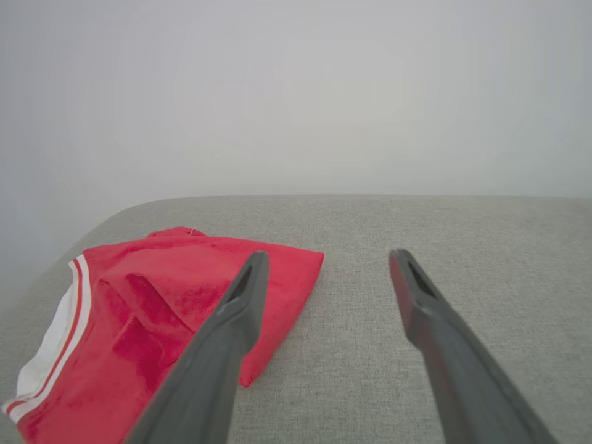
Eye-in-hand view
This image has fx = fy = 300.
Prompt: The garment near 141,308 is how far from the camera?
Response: 213 mm

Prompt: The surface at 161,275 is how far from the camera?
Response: 214 mm

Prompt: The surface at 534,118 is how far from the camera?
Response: 495 mm

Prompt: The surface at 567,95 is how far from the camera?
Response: 469 mm

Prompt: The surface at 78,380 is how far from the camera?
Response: 208 mm

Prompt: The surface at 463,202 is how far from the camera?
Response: 392 mm

